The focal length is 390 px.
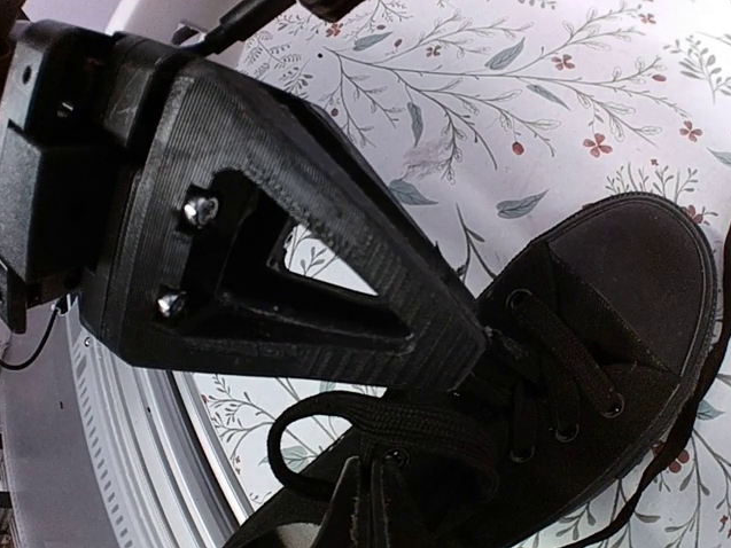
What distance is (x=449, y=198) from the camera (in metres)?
0.193

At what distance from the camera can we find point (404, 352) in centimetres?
7.9

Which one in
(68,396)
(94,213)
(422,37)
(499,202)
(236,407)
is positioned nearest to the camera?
(94,213)

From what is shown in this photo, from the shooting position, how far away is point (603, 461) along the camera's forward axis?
0.101 m

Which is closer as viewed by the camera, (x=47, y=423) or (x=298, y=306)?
(x=298, y=306)

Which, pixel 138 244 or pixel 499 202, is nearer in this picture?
pixel 138 244

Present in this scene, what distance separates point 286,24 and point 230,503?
408 millimetres

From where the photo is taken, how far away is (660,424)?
96 millimetres

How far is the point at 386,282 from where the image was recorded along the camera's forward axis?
0.074 meters

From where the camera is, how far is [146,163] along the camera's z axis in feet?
0.203

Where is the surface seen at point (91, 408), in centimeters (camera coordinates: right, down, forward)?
(-25.7, 12.7, 29.0)

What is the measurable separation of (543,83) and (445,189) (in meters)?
0.087

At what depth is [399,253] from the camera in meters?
0.072

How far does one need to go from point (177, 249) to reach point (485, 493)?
110 millimetres

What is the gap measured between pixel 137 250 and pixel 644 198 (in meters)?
0.147

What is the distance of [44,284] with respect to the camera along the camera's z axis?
6.4 cm

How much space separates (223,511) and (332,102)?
0.922 feet

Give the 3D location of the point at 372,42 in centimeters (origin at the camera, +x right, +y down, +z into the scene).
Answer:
(0.5, -17.4, 25.9)

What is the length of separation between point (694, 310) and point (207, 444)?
261 millimetres

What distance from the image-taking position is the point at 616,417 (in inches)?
3.95

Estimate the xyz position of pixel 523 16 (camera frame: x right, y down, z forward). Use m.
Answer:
(0.105, -0.170, 0.206)

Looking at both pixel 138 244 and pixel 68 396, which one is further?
pixel 68 396

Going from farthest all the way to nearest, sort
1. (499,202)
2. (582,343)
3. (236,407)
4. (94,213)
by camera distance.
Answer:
1. (236,407)
2. (499,202)
3. (582,343)
4. (94,213)
